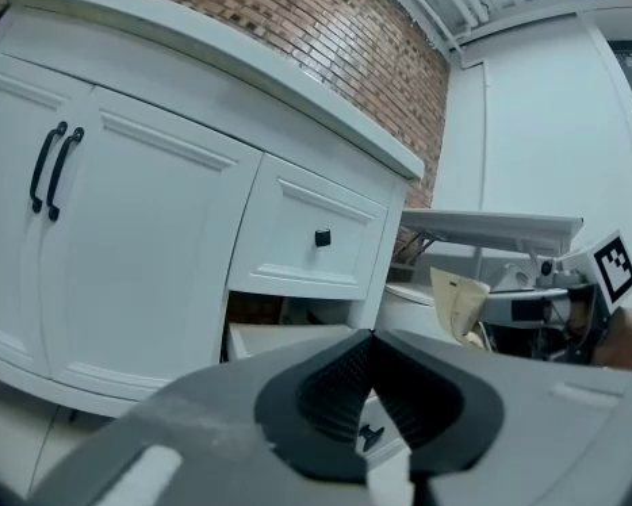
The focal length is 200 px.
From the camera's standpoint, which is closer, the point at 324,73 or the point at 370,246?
the point at 370,246

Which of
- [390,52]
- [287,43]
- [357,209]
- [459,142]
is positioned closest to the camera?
[357,209]

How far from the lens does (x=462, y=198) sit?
0.98 metres

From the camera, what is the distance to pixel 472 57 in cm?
85.3

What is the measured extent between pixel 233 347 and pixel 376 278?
0.32m

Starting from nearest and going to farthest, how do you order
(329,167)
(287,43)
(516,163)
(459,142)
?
1. (329,167)
2. (287,43)
3. (516,163)
4. (459,142)

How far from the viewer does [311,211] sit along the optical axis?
1.186 ft

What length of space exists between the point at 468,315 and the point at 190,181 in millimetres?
376

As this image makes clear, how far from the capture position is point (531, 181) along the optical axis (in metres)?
0.65

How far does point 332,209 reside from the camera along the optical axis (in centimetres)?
37.6

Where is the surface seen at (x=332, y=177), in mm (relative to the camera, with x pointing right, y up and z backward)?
(27, 140, -365)

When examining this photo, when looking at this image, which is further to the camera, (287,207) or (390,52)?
(390,52)

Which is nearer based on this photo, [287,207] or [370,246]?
[287,207]

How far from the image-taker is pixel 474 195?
91.7 centimetres

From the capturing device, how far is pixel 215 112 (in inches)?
10.24

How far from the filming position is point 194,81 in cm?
23.2

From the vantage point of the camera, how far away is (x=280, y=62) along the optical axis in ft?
0.80

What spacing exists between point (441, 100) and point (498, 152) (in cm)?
61.9

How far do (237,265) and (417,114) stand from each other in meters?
1.30

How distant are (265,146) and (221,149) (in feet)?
0.23

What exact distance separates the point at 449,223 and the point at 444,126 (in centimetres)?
103.1

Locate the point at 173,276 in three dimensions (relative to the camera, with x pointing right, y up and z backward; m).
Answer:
(-0.211, -0.039, -0.289)

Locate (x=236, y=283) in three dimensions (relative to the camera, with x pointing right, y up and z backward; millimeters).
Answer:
(-128, -50, -331)
